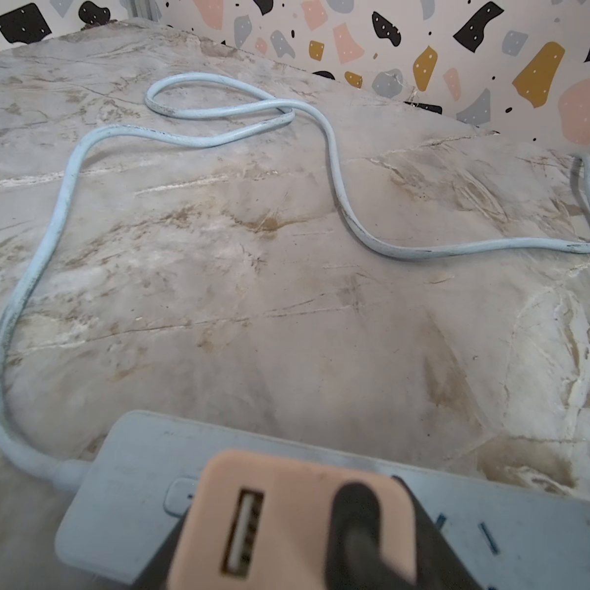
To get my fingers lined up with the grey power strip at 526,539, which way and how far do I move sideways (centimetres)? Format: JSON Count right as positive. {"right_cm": 6.0}
